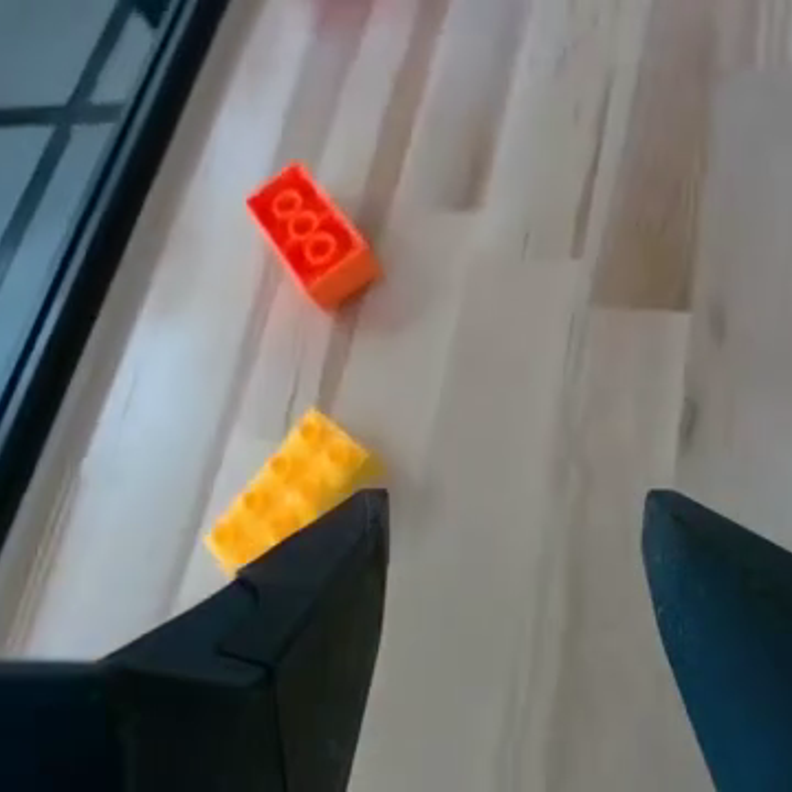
Prompt: If the gripper was sweeping leftward in the camera view to line up with the orange-red block at (x=317, y=243) and stopped now, which describes its error, stopped short or overshot?
Response: Stopped short

Prompt: If the items were numbered upward starting from the bottom of the picture, which of the yellow-orange brick at (x=317, y=469) or the orange-red block at (x=317, y=243) gets the smaller number?
Response: The yellow-orange brick

